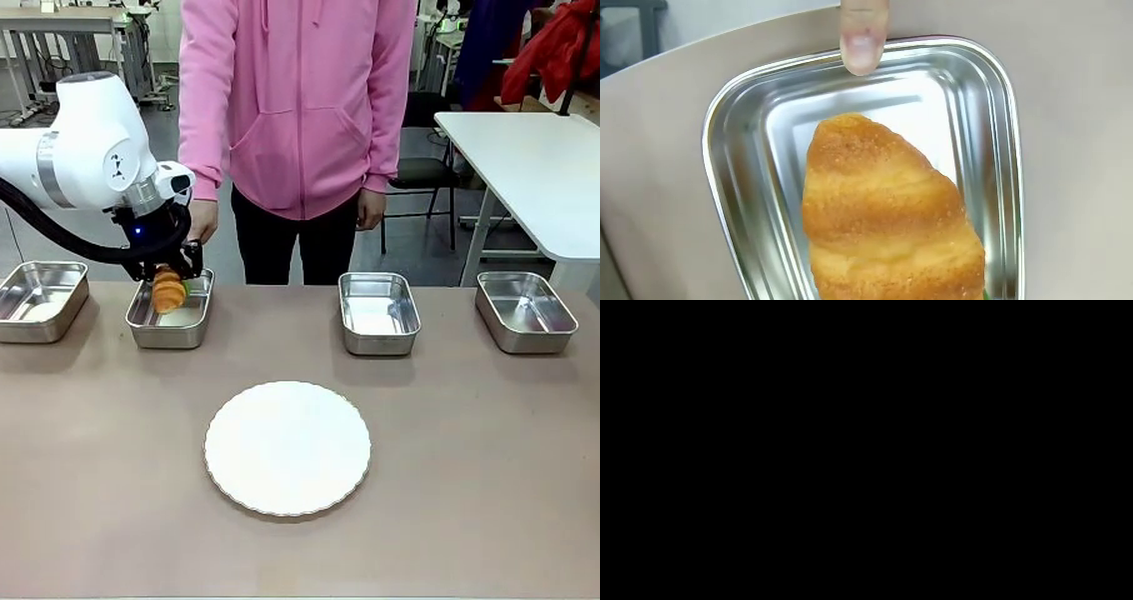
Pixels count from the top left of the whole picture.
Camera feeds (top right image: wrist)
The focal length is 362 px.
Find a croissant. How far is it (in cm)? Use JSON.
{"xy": [893, 264], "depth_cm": 9.7}
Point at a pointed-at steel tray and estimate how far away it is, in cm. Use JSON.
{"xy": [744, 144], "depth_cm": 15.6}
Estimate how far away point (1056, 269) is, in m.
0.227
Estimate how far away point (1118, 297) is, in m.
0.244
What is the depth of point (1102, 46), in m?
0.186
